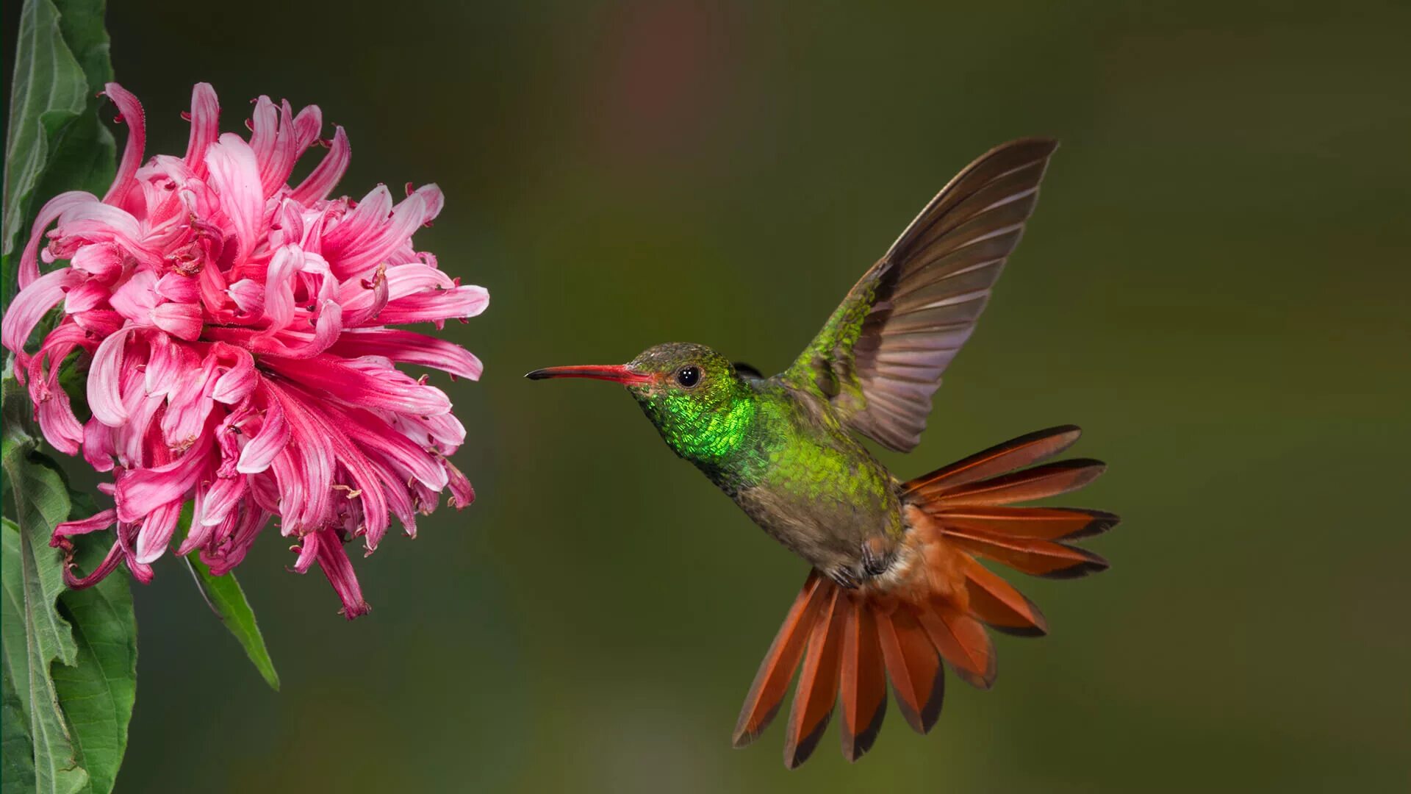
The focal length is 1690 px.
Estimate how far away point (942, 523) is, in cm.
33.0
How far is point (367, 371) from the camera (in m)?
0.25
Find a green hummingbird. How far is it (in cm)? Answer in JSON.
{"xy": [852, 499], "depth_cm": 31.3}
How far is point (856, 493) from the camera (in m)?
0.31
